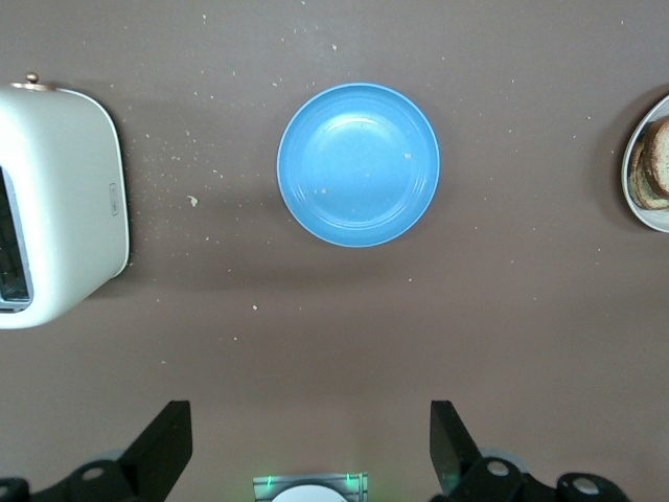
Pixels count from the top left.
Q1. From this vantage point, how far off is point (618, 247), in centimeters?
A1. approx. 57.6 cm

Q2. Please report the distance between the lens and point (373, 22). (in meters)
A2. approx. 0.461 m

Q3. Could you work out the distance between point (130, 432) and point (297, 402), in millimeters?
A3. approx. 269 mm

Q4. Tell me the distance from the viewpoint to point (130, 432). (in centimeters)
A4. approx. 63.3 cm

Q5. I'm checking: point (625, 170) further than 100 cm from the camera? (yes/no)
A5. no

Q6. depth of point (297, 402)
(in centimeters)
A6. approx. 63.2 cm

